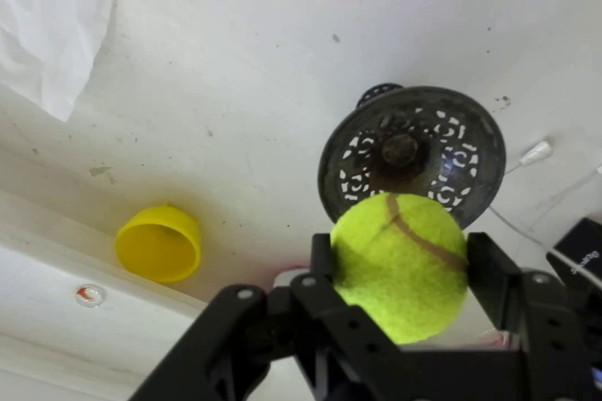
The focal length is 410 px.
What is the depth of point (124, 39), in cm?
24.5
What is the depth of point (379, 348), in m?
0.088
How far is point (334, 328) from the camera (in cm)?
9.4
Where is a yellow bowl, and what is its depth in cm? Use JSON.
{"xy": [159, 245], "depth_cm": 31.6}
